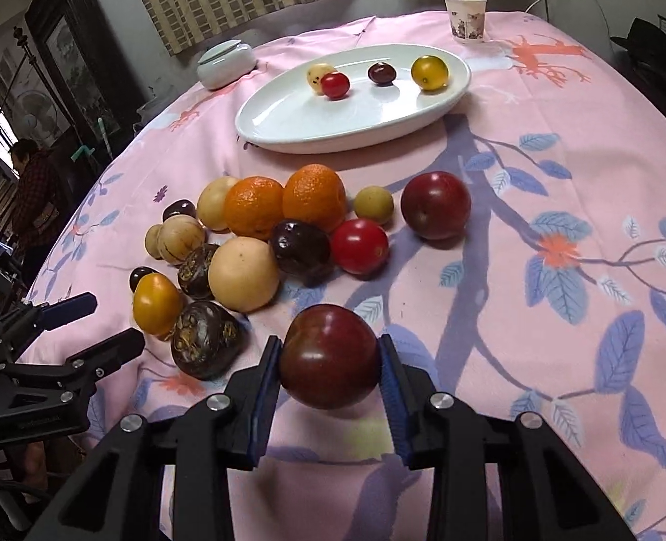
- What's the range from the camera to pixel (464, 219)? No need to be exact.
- 15 cm
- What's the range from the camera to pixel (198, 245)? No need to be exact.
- 22 cm
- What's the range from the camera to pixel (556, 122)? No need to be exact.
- 19 cm
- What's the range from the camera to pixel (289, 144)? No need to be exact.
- 23 cm
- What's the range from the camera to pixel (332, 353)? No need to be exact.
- 10 cm
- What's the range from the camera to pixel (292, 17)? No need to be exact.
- 93 cm
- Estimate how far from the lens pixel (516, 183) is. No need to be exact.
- 18 cm
